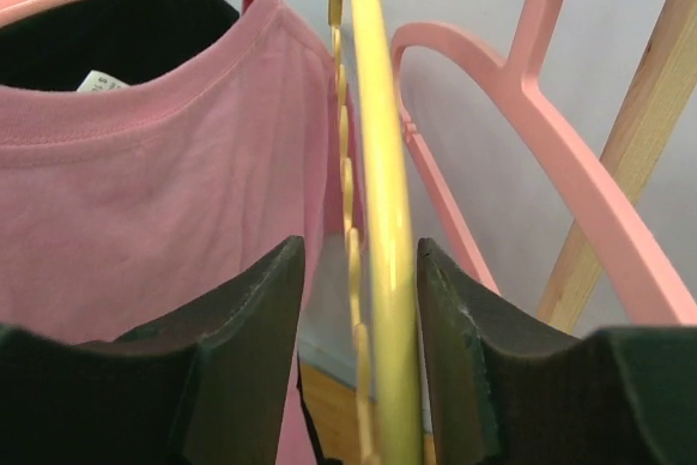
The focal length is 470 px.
Counting only the direction the gripper points, the small white label near (x=97, y=80) is ahead of the jaw tips by 76mm.
The gap between the jaw tips and the pink t-shirt near (x=150, y=191) is about 109mm.
In the left-right direction, the small white label near (x=97, y=80) is displaced from the claw by 111mm to the left.
